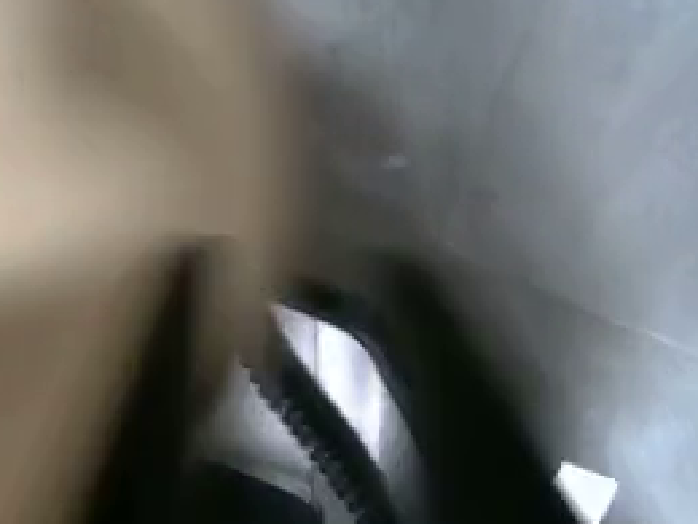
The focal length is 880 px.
**Question:** What's the z-distance of the surface at column 455, row 30 from the camera? In cm, please. Format: JSON
**Answer:** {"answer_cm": 63}

**Question:** Check whether the distance from the camera to the surface at column 669, row 329 exceeds 100 centimeters. Format: JSON
**Answer:** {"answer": false}

**Question:** Give me the depth of the surface at column 586, row 151. In cm, please. Format: JSON
**Answer:** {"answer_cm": 63}

**Question:** Can you tell how far the surface at column 363, row 124 is from the camera? In cm, please. Format: JSON
**Answer:** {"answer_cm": 65}

**Question:** Tell me the distance from the viewpoint to the surface at column 693, row 262. In cm, please. Format: JSON
**Answer:** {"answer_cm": 64}

**Question:** What's the depth of the surface at column 597, row 361 in this frame? In cm, please. Format: JSON
**Answer:** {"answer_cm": 66}

**Question:** Depth to the surface at column 651, row 200, please. In cm, please. Format: JSON
**Answer:** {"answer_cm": 63}

